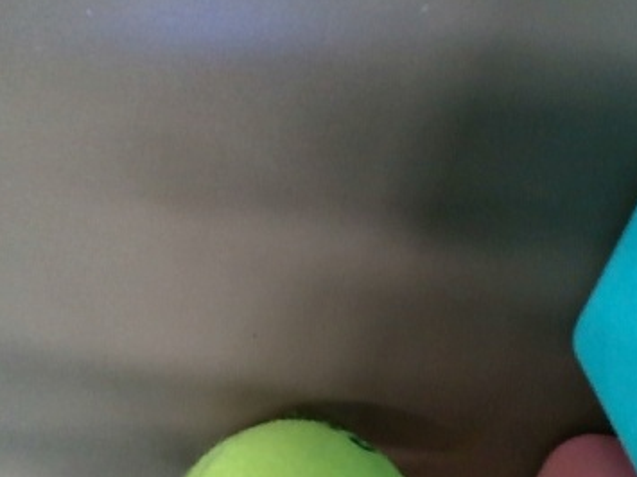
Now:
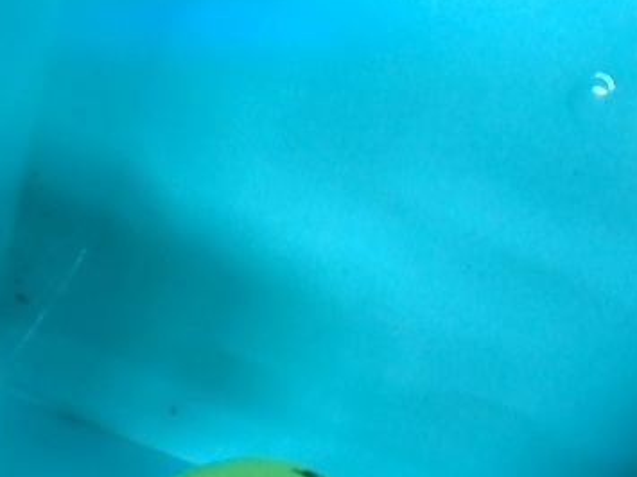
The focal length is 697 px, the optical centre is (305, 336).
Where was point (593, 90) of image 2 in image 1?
out of view
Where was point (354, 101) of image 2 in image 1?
out of view
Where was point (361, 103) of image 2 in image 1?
out of view
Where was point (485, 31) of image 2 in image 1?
out of view
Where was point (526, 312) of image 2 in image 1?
out of view
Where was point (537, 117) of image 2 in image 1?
out of view
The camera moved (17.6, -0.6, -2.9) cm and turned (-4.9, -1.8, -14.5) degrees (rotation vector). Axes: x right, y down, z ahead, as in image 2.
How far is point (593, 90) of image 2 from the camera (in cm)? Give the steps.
In image 1: out of view, so can't triangulate
Depth by eye ≈ 14.7 cm
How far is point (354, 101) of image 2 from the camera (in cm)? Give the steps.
In image 1: out of view, so can't triangulate
Depth by eye ≈ 15.3 cm
